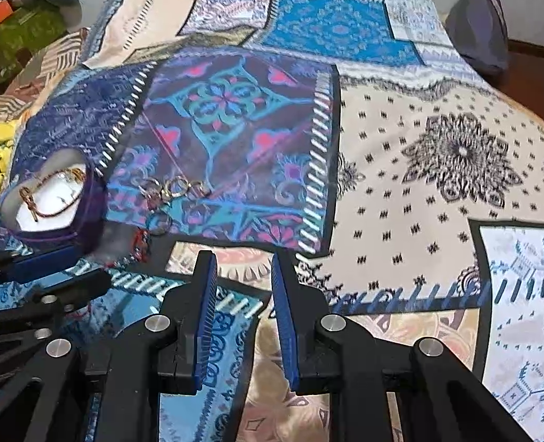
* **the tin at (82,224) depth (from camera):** 21.3 cm
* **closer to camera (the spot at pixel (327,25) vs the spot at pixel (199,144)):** The spot at pixel (199,144)
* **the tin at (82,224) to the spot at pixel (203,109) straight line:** 14.8 cm
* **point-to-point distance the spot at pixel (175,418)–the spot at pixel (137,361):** 12.7 cm
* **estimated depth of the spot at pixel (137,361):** 6.5 cm
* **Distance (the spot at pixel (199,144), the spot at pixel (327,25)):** 38.4 cm
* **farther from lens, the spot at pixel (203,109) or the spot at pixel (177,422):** The spot at pixel (203,109)
